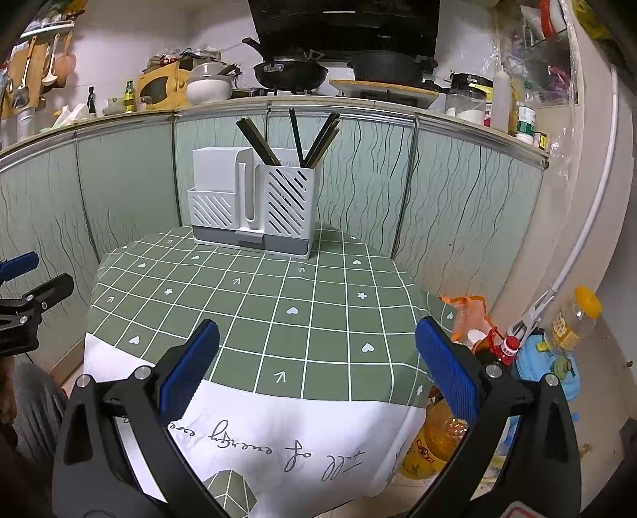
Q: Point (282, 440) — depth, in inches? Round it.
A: Point (282, 440) sits about 7 in away.
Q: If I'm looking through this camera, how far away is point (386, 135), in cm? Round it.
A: It's about 61 cm away.
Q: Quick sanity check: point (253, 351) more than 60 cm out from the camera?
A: No.
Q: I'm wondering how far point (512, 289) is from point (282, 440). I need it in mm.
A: Straight line: 821 mm.
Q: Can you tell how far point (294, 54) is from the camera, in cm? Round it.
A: Roughly 77 cm.
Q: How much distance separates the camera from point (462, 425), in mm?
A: I'd say 305 mm.
